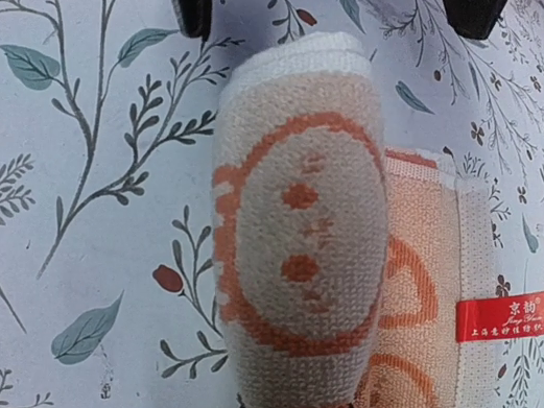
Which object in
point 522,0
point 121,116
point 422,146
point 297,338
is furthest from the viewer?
point 522,0

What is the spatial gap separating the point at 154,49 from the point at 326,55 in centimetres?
8.1

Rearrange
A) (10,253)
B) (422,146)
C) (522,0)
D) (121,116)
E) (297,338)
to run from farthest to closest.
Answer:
(522,0) → (422,146) → (121,116) → (10,253) → (297,338)

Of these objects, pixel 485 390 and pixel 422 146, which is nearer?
pixel 485 390

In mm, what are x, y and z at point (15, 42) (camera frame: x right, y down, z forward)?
(-102, -64, 106)

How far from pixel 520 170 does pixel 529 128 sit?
0.048m

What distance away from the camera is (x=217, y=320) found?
0.114 m

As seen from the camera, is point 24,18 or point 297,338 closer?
point 297,338

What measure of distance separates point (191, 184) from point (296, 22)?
0.306ft

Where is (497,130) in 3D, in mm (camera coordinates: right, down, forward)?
(145, -48, 195)

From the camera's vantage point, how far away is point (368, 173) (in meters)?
0.072

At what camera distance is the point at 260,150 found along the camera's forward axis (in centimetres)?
7.5

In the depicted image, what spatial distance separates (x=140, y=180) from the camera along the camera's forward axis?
0.377ft

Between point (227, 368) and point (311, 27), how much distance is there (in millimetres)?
151

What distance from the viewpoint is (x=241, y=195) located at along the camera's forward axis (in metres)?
0.077

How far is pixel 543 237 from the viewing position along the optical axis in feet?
0.636

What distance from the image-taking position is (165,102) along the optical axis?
0.123m

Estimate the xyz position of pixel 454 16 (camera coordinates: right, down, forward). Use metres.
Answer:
(0.066, -0.070, 0.106)

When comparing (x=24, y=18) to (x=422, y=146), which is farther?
(x=422, y=146)

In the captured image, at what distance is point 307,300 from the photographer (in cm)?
6.5

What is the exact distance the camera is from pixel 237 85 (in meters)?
0.084

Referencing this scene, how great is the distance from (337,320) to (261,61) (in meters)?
0.061

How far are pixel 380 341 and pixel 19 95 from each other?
0.159 meters
